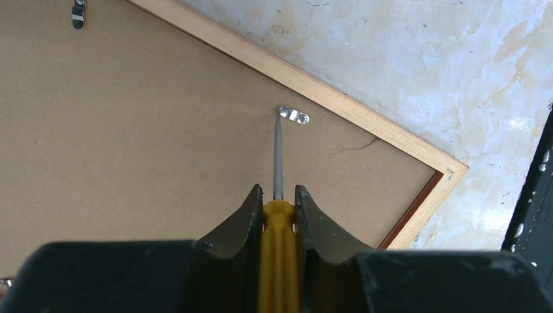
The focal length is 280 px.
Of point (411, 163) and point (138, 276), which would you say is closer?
point (138, 276)

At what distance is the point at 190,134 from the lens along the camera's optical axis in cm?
21.9

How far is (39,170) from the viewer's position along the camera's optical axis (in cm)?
23.3

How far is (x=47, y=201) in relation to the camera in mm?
241

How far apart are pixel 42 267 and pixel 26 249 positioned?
315mm

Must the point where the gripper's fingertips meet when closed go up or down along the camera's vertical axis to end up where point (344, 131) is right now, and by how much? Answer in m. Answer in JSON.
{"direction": "up", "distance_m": 0.038}

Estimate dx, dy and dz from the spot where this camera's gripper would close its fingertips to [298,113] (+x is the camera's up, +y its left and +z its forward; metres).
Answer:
(0.051, -0.013, 0.061)

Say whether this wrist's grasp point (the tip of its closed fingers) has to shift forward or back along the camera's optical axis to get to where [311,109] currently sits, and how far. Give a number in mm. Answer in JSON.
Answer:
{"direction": "forward", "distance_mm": 61}

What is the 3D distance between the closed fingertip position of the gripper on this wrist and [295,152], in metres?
0.076

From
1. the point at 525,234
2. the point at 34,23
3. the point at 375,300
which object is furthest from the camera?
the point at 525,234

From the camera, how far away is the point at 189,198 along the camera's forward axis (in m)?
0.236

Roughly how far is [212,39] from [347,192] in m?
0.153

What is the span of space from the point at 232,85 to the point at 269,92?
2.8 centimetres

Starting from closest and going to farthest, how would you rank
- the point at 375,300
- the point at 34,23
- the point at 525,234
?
the point at 375,300 < the point at 34,23 < the point at 525,234

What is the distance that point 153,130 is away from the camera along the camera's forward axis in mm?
218

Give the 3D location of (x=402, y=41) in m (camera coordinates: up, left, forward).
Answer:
(0.083, -0.088, 0.202)

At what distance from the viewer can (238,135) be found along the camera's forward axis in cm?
21.8

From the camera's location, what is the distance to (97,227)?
0.248 meters

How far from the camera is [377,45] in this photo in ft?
0.666

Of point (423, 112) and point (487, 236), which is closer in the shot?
point (423, 112)

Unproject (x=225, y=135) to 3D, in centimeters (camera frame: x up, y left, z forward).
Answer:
(1.6, 4.3, 21.8)

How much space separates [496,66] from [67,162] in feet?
1.122

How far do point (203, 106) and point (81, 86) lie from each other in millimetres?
93

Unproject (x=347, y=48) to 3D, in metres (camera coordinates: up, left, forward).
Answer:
(0.079, -0.048, 0.205)

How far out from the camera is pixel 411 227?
8.98 inches

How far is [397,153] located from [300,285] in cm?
16.6

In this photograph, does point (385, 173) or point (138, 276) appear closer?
point (138, 276)
